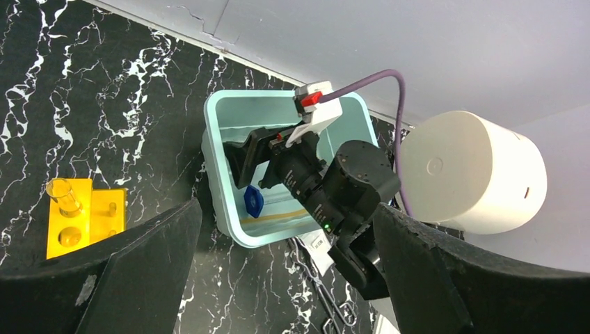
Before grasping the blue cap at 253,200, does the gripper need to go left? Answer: yes
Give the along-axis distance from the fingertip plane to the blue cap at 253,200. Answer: around 8.1in
